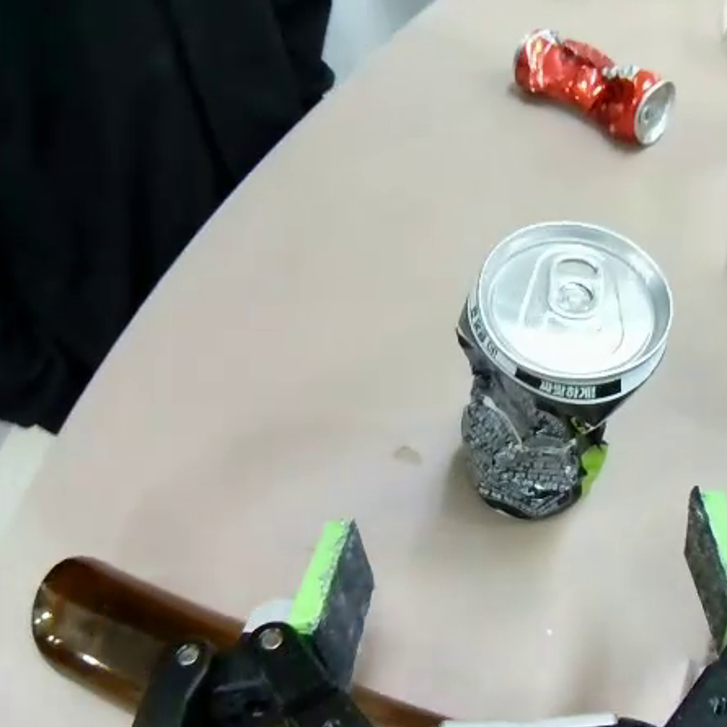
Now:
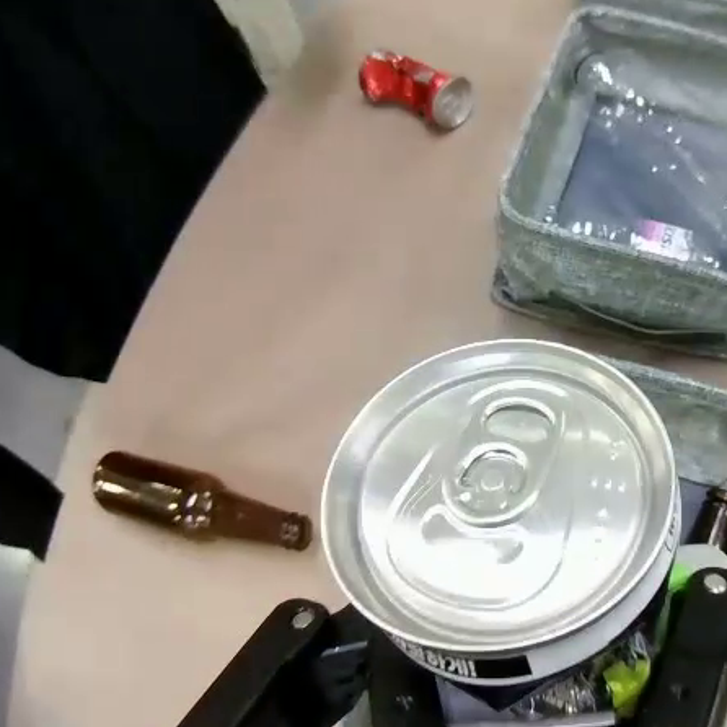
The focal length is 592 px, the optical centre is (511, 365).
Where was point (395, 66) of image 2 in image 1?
[573, 51]
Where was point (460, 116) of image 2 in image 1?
[655, 132]
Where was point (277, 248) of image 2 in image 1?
[399, 252]
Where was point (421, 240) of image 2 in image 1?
hidden
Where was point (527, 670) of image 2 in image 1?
moved
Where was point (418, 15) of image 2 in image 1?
[558, 21]
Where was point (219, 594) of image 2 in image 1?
out of view
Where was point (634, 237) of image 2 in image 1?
out of view
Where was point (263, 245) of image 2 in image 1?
[372, 243]
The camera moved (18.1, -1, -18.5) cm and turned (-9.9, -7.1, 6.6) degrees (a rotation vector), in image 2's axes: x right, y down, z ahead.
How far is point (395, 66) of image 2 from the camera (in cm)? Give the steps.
Same point in image 1: (573, 51)
Lens distortion: too large to triangulate
Depth by eye ≈ 54.1 cm
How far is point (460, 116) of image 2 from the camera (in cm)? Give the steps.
Same point in image 1: (655, 132)
Lens distortion: too large to triangulate
Depth by eye ≈ 54.8 cm
